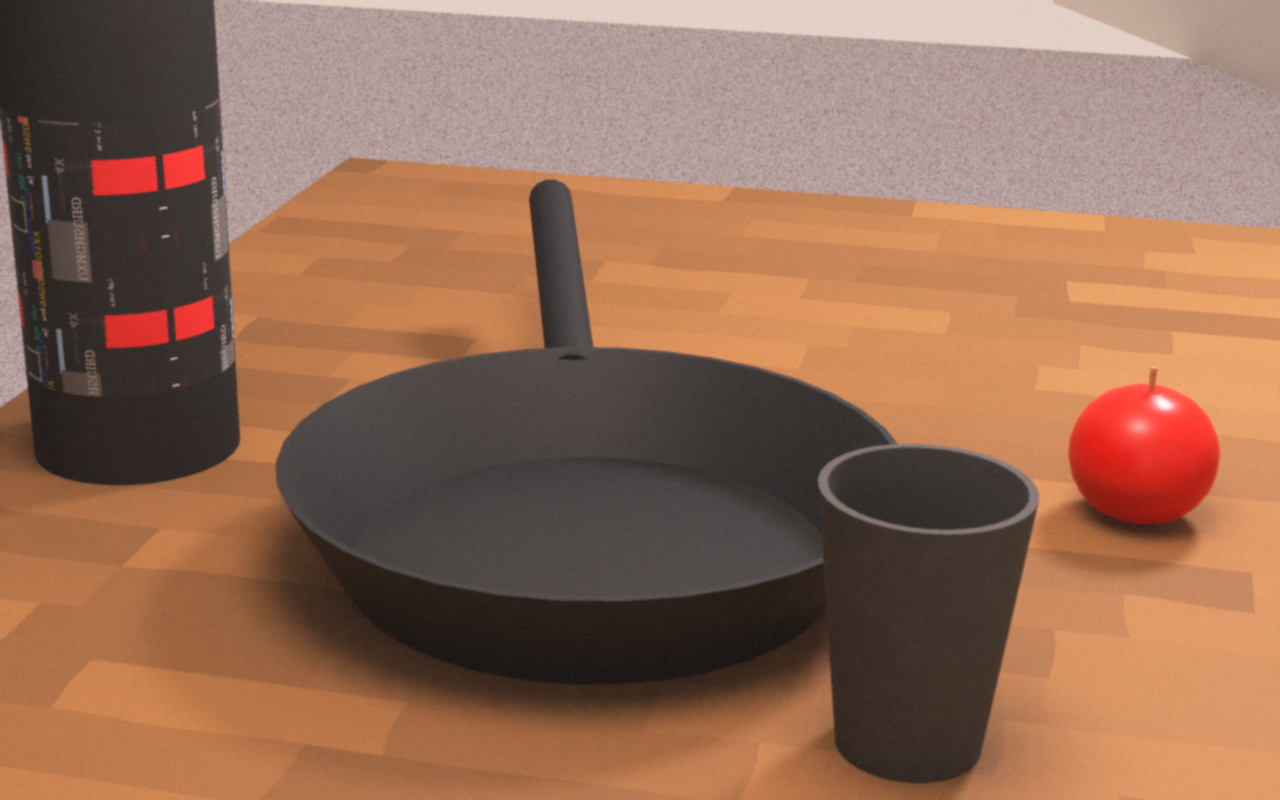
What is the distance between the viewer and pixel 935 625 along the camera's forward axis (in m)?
0.606

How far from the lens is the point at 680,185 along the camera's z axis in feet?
4.216

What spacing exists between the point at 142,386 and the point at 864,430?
0.297 metres

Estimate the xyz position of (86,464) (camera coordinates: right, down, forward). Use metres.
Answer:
(-0.232, 0.027, 0.833)

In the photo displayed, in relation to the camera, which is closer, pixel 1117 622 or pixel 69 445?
pixel 1117 622

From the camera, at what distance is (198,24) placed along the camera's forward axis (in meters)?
0.792

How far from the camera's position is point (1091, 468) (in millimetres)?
801

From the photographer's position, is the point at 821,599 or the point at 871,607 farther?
the point at 821,599

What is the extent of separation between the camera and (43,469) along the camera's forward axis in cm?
84.9

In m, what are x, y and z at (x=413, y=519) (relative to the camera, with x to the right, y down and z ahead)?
(-0.091, 0.048, 0.800)

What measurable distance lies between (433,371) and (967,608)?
1.033ft

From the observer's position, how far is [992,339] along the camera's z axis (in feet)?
3.359

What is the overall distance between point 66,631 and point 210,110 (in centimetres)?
22.4

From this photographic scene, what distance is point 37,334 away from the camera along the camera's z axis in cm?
82.2

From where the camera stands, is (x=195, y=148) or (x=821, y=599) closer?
(x=821, y=599)

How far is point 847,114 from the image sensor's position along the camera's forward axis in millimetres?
4292

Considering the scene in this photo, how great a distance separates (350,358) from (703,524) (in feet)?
0.839
